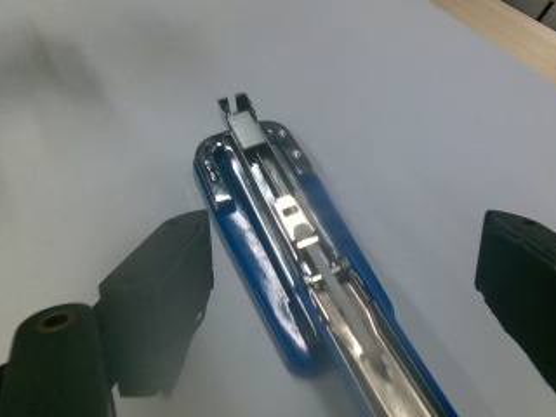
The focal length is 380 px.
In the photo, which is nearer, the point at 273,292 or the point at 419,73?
the point at 273,292

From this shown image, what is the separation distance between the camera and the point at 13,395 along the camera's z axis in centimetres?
5.1

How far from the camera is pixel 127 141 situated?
0.235m

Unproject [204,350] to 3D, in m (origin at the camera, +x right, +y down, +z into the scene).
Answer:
(-0.030, 0.058, 0.157)

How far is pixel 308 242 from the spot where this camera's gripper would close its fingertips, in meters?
0.037

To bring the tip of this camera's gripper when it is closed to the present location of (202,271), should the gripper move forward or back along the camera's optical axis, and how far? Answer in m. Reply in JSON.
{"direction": "back", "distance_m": 0.022}

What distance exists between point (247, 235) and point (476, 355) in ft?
0.358

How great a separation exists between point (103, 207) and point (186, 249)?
14.5 cm

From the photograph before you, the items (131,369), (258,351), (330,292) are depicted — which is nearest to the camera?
(131,369)

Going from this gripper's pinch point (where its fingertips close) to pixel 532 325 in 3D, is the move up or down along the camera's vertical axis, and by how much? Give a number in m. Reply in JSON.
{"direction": "down", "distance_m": 0.018}

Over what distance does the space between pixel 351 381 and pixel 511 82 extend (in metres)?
0.236

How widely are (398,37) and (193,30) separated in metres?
0.163

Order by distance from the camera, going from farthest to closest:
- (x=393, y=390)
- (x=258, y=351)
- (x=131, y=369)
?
1. (x=258, y=351)
2. (x=393, y=390)
3. (x=131, y=369)

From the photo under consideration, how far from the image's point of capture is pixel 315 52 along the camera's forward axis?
0.921 feet

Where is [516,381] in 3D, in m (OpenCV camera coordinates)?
(0.093, 0.068, 0.139)

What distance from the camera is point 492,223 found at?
0.086 meters

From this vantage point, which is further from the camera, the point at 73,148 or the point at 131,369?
the point at 73,148

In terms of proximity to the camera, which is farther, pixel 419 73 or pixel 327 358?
pixel 419 73

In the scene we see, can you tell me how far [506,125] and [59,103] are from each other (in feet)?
0.946

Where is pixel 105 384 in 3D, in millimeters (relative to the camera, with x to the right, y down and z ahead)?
(-23, 24, 53)

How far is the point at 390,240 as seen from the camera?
181 millimetres

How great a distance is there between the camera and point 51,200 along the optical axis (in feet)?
0.692

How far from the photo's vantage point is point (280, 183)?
16.6 centimetres

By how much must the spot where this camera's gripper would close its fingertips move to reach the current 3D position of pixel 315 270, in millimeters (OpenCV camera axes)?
(-4, 17, 29)

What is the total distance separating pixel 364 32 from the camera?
0.966ft

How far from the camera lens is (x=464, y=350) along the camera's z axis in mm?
148

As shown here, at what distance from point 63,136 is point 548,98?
311mm
